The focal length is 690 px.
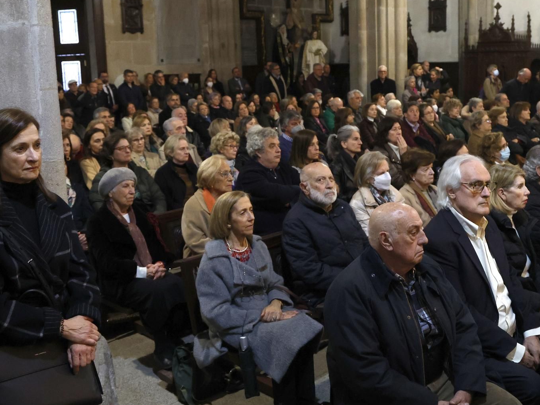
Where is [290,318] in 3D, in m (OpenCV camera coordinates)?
(0.11, 0.59, 3.52)

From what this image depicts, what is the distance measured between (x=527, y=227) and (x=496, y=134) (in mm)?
2144

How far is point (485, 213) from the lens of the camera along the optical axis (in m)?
3.40

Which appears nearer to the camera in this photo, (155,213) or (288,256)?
(288,256)

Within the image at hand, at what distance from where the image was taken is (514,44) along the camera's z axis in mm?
16042

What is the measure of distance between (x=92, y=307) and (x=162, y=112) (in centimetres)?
885

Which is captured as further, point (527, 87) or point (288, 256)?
point (527, 87)

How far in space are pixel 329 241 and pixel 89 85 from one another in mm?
8978

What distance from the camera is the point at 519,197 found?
393cm

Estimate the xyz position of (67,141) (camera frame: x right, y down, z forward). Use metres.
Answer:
(-1.79, -0.54, 6.23)

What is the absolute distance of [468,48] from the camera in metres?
16.6

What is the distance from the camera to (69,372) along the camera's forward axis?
249 cm

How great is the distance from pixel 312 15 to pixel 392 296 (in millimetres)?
15994

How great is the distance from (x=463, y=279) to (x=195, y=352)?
4.74ft

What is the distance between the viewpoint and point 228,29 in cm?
1559

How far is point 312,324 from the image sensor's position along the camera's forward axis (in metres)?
3.40

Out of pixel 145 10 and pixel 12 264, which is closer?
pixel 12 264

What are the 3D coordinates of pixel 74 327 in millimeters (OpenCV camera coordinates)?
(-697, 445, 2506)

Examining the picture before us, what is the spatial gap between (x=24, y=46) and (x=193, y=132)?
5829 millimetres

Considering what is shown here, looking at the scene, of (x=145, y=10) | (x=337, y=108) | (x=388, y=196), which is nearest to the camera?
(x=388, y=196)

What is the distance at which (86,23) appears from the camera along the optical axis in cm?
1390

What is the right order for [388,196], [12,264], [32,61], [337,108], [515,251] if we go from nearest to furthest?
1. [12,264]
2. [32,61]
3. [515,251]
4. [388,196]
5. [337,108]

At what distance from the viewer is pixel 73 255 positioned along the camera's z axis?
267 cm
